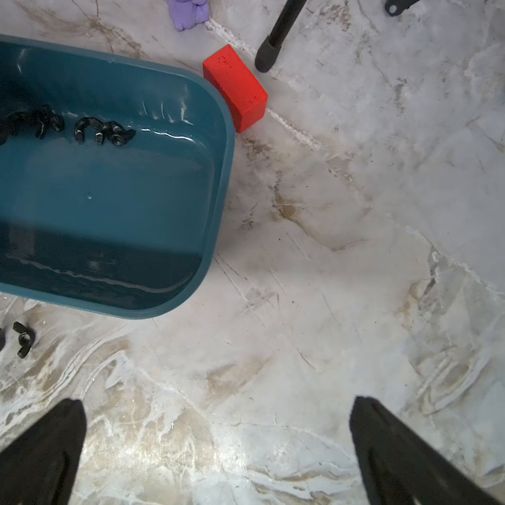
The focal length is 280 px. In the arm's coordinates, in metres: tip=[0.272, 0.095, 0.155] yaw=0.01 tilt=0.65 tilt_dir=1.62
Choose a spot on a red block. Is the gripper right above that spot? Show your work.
Red block: pixel (227, 72)
Spot straight below the gripper: (227, 350)
Error right in the image ≈ 0.000 m
Error up in the image ≈ 0.214 m
Image right, in the arm's axes = (cos(yaw), sin(yaw)) = (cos(0.01), sin(0.01)) = (1.000, 0.010)
Image up, in the arm's axes = (-sin(yaw), cos(yaw)) = (-0.010, 1.000)
Move = error right × image right + error up × image up = 0.000 × (1.000, 0.010) + 0.214 × (-0.010, 1.000) = (-0.002, 0.214) m
New position = tip + move = (0.272, 0.095) + (-0.002, 0.214) = (0.270, 0.309) m
Distance to move = √((-0.002)² + 0.214²) = 0.214 m
Lined up (within 0.02 m)? 0.214 ≥ 0.02, so no
